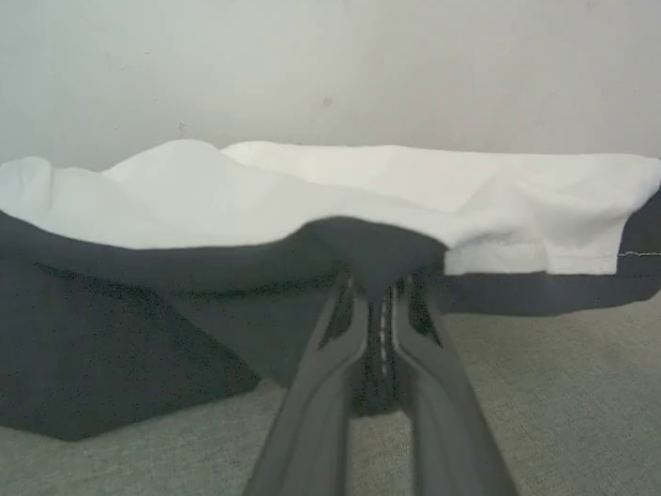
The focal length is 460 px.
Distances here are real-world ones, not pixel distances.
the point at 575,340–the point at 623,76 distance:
439 mm.
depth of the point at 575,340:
257 mm.
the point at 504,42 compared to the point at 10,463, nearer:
The point at 10,463.
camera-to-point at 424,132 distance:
472 mm.
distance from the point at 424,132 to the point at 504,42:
122 mm.
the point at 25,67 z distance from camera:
325 mm.
